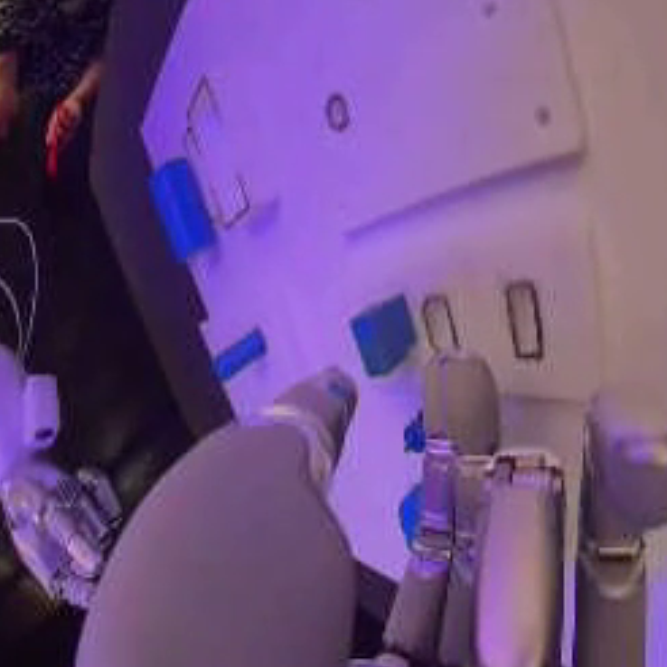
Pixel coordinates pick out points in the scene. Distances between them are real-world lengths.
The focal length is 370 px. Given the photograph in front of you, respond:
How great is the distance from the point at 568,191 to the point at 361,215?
85mm

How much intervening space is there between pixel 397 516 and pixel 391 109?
19.7 centimetres

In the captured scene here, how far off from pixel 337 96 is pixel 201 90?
9.7cm

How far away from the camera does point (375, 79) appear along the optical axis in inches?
5.35

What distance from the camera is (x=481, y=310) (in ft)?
0.444

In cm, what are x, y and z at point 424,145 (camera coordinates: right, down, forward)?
(3.2, -5.6, 13.1)

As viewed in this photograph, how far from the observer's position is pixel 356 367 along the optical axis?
20.5 cm

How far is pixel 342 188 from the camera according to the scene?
167 millimetres

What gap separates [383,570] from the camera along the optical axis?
278 millimetres

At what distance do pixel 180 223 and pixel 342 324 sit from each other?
148mm

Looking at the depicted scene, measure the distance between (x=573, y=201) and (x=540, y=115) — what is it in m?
0.024

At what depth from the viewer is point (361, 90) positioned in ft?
0.466

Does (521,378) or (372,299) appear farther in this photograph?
(372,299)

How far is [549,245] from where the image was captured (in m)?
0.110

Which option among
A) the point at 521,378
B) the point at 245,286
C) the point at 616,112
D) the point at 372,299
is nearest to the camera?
the point at 616,112

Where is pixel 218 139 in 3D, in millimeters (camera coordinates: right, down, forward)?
(-66, -92, 207)

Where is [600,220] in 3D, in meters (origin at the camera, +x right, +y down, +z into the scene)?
(0.081, -0.033, 0.097)

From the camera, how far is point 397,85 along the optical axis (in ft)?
0.427

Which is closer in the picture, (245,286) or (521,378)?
(521,378)

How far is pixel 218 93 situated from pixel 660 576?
28.8 centimetres

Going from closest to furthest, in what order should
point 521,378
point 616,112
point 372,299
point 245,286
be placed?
point 616,112
point 521,378
point 372,299
point 245,286

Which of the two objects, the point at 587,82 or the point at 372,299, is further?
the point at 372,299

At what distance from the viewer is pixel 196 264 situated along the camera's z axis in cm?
32.7
